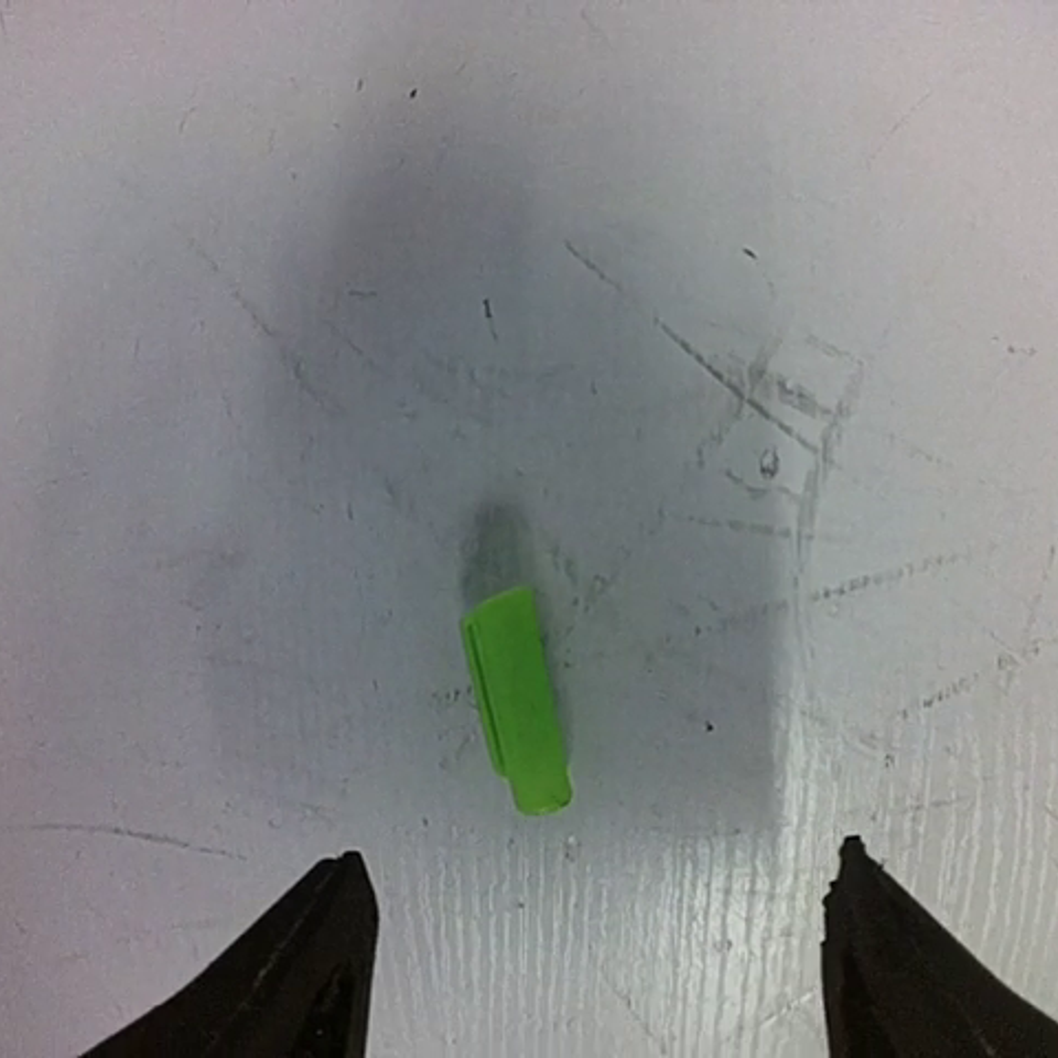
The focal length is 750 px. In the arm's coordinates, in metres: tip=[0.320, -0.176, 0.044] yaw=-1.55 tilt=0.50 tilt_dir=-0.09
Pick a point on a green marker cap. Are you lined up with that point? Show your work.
Green marker cap: at (516, 697)
Where the gripper would land: (593, 785)
Offset right in the picture ≈ -0.015 m
Offset up in the picture ≈ 0.020 m
Picture right, in the arm's axes = (cos(yaw), sin(yaw)) = (cos(-1.55), sin(-1.55)) = (0.021, -1.000)
Picture up, in the arm's axes = (-sin(yaw), cos(yaw)) = (1.000, 0.021)
Move = offset right × picture right + offset up × picture up = -0.015 × (0.021, -1.000) + 0.020 × (1.000, 0.021) = (0.020, 0.015) m
New position = tip + move = (0.320, -0.176) + (0.020, 0.015) = (0.340, -0.161) m
Length of the move = √(0.020² + 0.015²) = 0.025 m
Lined up (within 0.02 m)? 0.025 ≥ 0.02, so no
